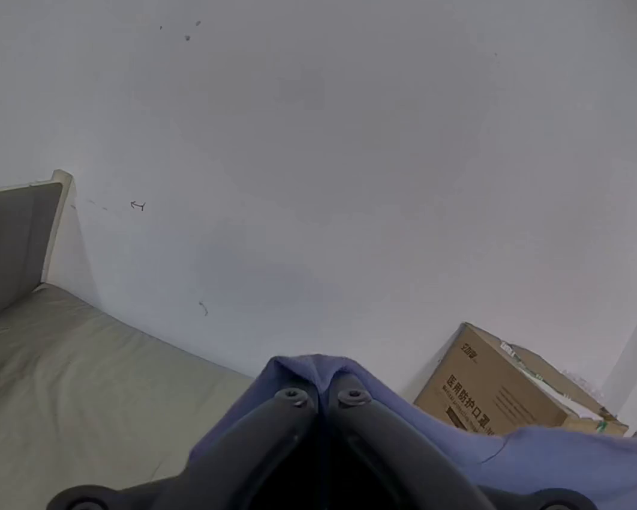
Taking depth into account, what's the distance between the surface at (305,333) and the surface at (440,196)?
(A) 39.0 cm (B) 67.0 cm (C) 13.2 cm (D) 22.7 cm
B
closer to camera: the surface at (579,373) or the surface at (526,227)?
(A) the surface at (526,227) (B) the surface at (579,373)
A
what's the real distance the surface at (579,373) to the surface at (527,97)
(A) 50.9 cm (B) 152.5 cm (C) 88.1 cm (D) 264.2 cm
B
